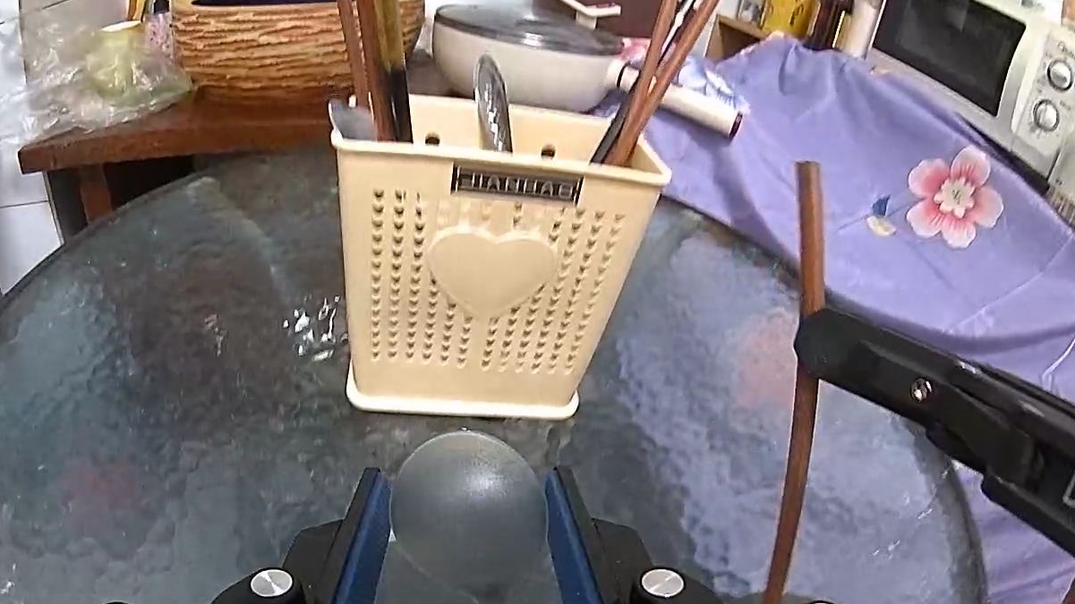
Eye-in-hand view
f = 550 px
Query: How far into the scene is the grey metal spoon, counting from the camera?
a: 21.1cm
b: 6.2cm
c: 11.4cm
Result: c: 11.4cm
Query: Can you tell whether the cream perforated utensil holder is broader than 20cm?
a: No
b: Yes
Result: a: No
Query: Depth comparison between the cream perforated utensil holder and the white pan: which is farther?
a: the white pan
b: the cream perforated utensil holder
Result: a: the white pan
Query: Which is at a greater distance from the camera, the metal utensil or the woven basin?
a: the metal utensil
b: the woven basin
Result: b: the woven basin
